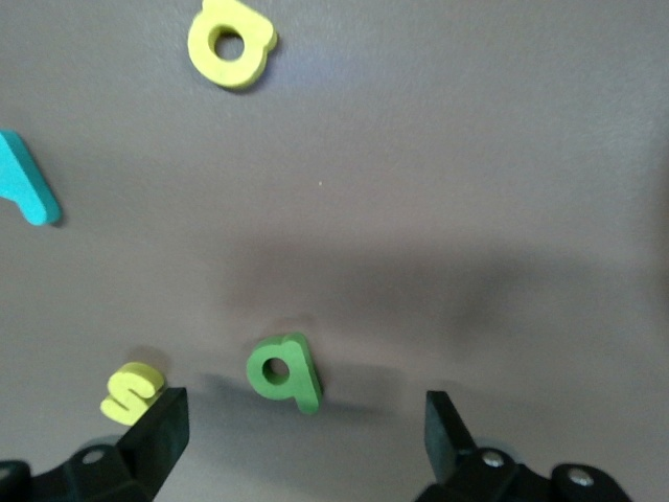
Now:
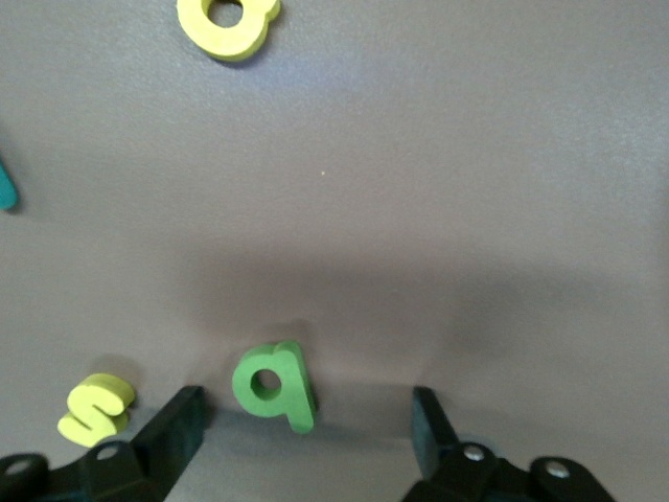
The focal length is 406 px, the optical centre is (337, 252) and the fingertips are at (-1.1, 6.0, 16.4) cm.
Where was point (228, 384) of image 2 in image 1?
[243, 370]
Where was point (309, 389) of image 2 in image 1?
[314, 375]
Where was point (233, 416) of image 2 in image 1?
[249, 399]
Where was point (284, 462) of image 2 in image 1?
[296, 439]
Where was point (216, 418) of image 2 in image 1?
[235, 401]
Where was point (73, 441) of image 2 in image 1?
[114, 420]
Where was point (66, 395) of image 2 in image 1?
[106, 381]
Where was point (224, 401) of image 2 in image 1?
[240, 385]
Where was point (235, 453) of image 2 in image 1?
[252, 431]
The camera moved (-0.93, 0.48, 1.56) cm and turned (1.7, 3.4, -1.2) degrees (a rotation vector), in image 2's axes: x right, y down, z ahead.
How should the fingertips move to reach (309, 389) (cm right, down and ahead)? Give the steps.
Match in image 1: (314, 375)
Lens distortion: small
Corrected for the turn = (314, 375) rotated by (-1.7, -3.4, 1.2) degrees = (287, 388)
Shift in x = 287 − 309 = -22 px
Pixels from centre = 287 − 337 = -50 px
Depth = (focal length × move right − pixels from centre × move ahead) / shift = (406 × (-0.93) − (-50) × 1.56) / (-22) = (-377.58 − (-78)) / (-22) = -299.58 / (-22) = 13.6 cm
Right of the camera = (x − centre x) × depth / focal length = (309 − 337) × 13.6 / 406 = -0.9 cm
Down from the camera = (y − centre y) × depth / focal length = (389 − 252) × 13.6 / 406 = 4.6 cm
Offset = (right, down, depth) − fingertips = (-0.9, 4.6, 13.6) − (-1.1, 6.0, 16.4) = (0.2, -1.4, -2.8) cm
Between the fingers? maybe
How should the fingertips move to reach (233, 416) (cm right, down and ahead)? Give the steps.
Match in image 1: (249, 399)
Lens distortion: small
Corrected for the turn = (249, 399) rotated by (-1.7, -3.4, 1.2) degrees = (219, 413)
Shift in x = 219 − 233 = -14 px
Pixels from centre = 219 − 337 = -118 px
Depth = (focal length × move right − pixels from centre × move ahead) / shift = (406 × (-0.93) − (-118) × 1.56) / (-14) = (-377.58 − (-184.08)) / (-14) = -193.5 / (-14) = 13.8 cm
Right of the camera = (x − centre x) × depth / focal length = (233 − 337) × 13.8 / 406 = -3.5 cm
Down from the camera = (y − centre y) × depth / focal length = (416 − 252) × 13.8 / 406 = 5.6 cm
Offset = (right, down, depth) − fingertips = (-3.5, 5.6, 13.8) − (-1.1, 6.0, 16.4) = (-2.4, -0.4, -2.6) cm
Between the fingers? maybe
